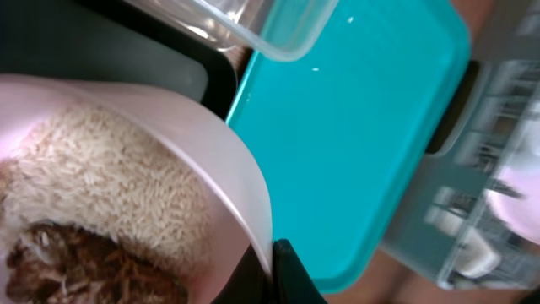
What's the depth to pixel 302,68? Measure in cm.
27.6
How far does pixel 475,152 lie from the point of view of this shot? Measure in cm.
37.5
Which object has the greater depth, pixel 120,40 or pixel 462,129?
pixel 462,129
